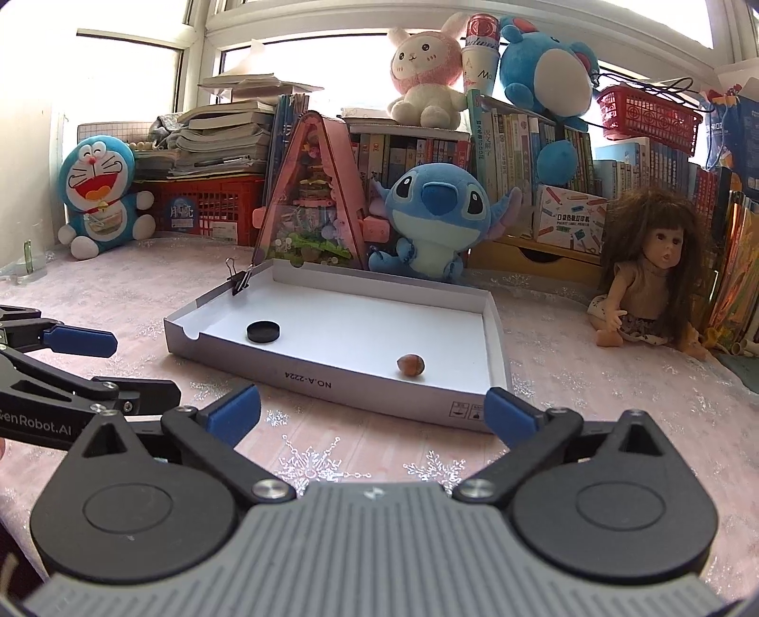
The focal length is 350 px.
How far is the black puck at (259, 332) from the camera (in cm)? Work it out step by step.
True span ≈ 3.3 cm
Endpoints: (246, 332), (279, 332)
Span in the image = 279 − 246 = 33 px
Distance = focal length × true span ÷ span in the image = 350 × 3.3 ÷ 33 = 35.0 cm
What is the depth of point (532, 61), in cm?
45.4
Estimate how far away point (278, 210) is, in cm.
50.1
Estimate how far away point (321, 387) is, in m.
0.258
